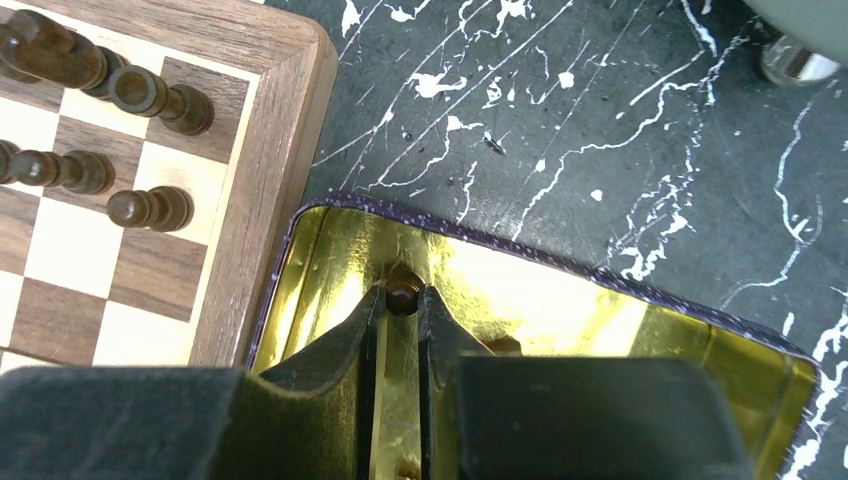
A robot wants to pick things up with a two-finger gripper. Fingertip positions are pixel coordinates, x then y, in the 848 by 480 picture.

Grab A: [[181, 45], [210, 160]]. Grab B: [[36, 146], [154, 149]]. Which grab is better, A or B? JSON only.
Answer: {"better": "A", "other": "finger_hits_object"}

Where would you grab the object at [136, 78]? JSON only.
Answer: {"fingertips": [[161, 160], [199, 55]]}

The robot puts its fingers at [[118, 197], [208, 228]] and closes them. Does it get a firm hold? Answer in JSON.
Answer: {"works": true}

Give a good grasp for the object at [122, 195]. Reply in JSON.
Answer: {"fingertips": [[118, 178], [216, 225]]}

